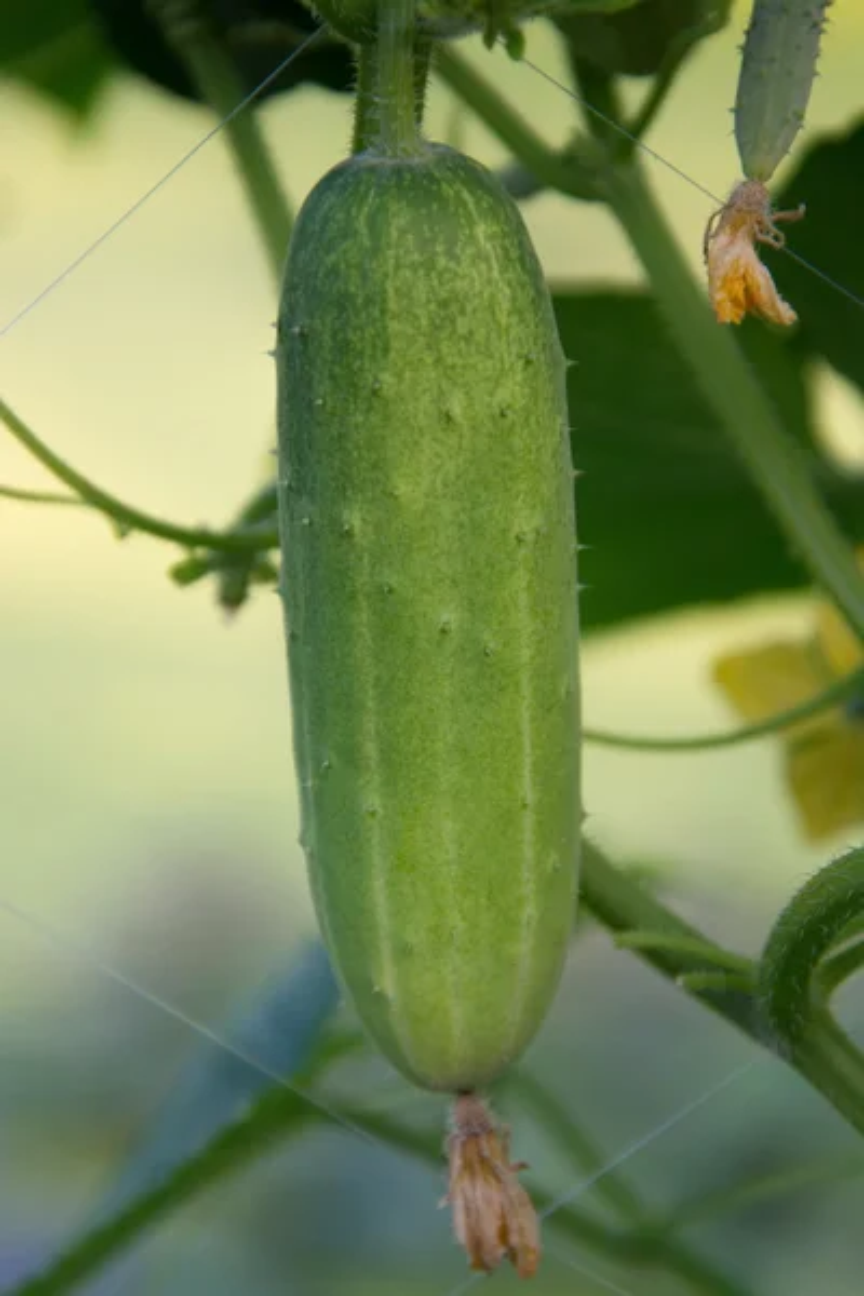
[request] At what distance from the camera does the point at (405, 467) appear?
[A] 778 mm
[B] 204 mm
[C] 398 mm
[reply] C
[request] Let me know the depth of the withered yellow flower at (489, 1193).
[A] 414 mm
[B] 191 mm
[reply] A
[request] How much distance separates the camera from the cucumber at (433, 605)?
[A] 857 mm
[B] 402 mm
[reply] B
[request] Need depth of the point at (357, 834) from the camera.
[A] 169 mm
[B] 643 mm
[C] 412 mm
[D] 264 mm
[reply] C
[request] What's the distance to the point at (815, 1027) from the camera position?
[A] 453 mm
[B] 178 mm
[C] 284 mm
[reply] A
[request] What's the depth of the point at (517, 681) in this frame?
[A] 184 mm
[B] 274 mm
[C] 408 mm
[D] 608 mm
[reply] C
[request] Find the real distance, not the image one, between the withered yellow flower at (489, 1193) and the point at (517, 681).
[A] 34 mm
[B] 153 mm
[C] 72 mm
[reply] C
